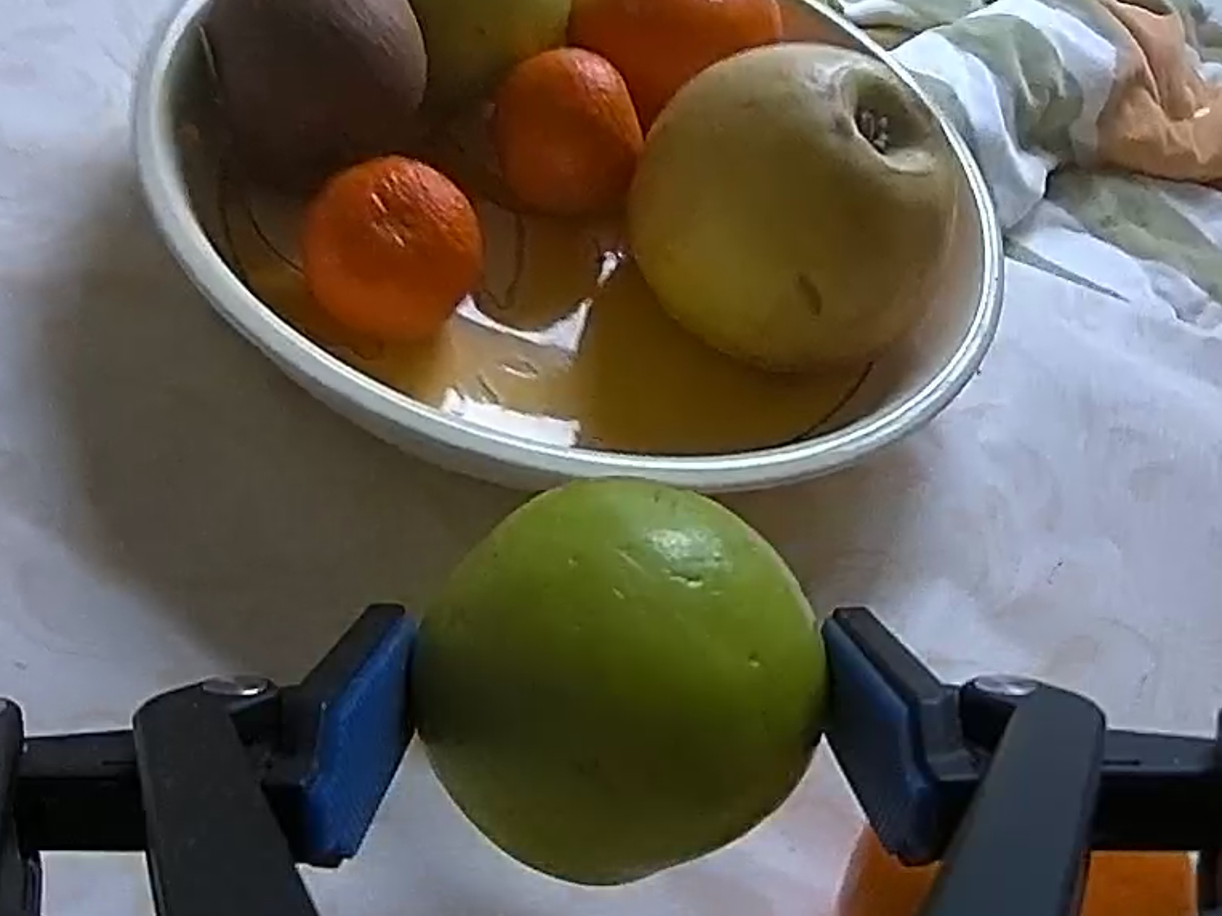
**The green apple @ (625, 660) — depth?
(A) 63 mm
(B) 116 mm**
B

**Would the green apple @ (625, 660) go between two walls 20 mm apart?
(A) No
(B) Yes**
A

